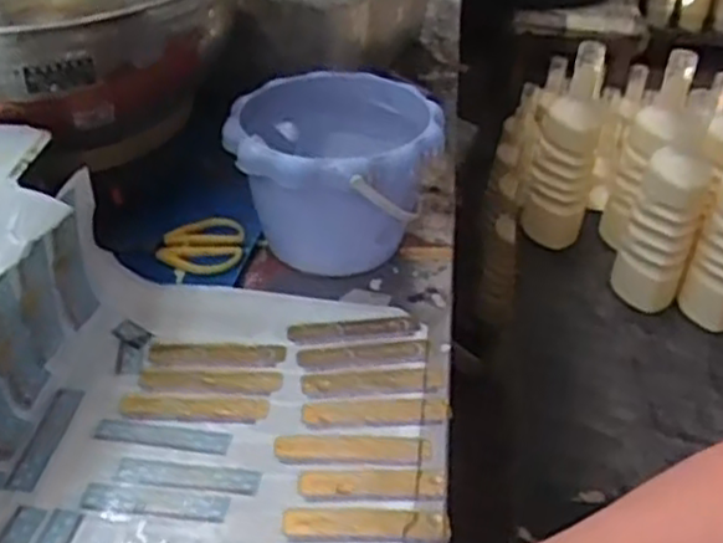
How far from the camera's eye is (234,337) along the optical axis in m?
0.61

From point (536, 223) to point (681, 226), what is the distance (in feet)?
0.76

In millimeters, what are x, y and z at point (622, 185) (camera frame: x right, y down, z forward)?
(329, -108, 1123)

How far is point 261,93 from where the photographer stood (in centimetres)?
67.7

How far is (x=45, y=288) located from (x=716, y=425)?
2.398 feet

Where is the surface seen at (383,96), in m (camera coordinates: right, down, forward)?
(0.016, -0.133, 0.670)

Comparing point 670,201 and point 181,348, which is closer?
point 181,348

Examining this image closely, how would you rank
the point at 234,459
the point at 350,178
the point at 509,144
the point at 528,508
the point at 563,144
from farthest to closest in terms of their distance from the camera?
the point at 509,144 > the point at 563,144 > the point at 528,508 > the point at 350,178 > the point at 234,459

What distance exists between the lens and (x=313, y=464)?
50.7 centimetres

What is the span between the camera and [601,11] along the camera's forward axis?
2.07 m

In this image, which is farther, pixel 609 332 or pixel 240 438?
pixel 609 332

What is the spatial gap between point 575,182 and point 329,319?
614 mm

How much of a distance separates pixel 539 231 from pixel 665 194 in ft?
0.70

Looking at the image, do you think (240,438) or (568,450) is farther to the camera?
(568,450)

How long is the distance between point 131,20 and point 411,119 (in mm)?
222

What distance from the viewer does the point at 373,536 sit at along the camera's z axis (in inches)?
18.38

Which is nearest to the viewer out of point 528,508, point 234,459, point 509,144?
point 234,459

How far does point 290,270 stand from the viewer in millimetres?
661

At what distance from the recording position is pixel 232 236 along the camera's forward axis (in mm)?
669

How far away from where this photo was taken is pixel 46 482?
1.612 ft

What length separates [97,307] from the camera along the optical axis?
1.965ft

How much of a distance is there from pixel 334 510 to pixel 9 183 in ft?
0.87

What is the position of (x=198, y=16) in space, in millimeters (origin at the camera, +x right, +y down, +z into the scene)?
(-116, -181, 617)
